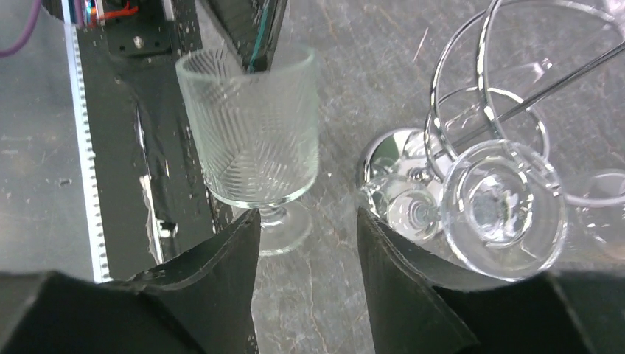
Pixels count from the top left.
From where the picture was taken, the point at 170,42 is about 40 cm away.
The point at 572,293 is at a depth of 3 cm.
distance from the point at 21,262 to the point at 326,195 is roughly 33 cm
